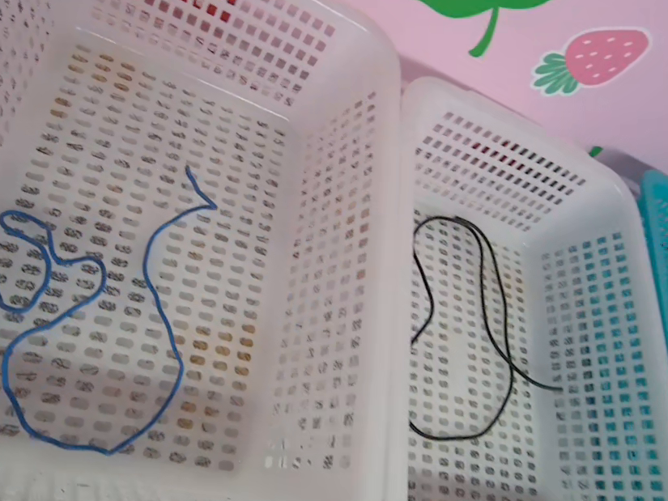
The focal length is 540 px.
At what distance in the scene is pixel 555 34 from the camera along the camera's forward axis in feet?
1.424

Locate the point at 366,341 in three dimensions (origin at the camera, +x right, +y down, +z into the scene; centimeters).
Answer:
(1.8, 4.9, 31.7)

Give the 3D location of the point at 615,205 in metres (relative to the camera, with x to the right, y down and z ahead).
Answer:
(0.261, -0.040, 0.504)

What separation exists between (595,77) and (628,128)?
0.087m

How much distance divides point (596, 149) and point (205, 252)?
1.358 feet

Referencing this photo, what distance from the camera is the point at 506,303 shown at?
51.1cm

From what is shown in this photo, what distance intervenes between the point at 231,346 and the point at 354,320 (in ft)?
0.315

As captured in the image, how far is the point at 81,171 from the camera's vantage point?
0.365 metres

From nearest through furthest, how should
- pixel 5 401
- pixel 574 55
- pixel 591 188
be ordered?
pixel 5 401
pixel 574 55
pixel 591 188

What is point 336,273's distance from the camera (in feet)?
1.174

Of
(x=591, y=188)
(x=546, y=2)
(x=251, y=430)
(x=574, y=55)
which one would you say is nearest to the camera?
(x=251, y=430)

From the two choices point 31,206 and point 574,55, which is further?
point 574,55

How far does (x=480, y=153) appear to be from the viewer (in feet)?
1.503

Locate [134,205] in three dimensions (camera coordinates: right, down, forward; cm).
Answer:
(-13.8, -2.9, 37.5)

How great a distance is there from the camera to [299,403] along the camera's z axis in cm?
34.2

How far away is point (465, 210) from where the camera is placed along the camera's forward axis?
1.690ft

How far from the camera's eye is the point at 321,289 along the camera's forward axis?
0.365 m

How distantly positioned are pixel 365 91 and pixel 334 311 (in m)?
0.160

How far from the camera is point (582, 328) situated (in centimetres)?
49.8

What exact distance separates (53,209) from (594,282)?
448 millimetres

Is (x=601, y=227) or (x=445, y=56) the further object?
(x=601, y=227)

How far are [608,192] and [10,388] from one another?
49.1 centimetres

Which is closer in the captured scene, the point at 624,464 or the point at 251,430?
the point at 251,430
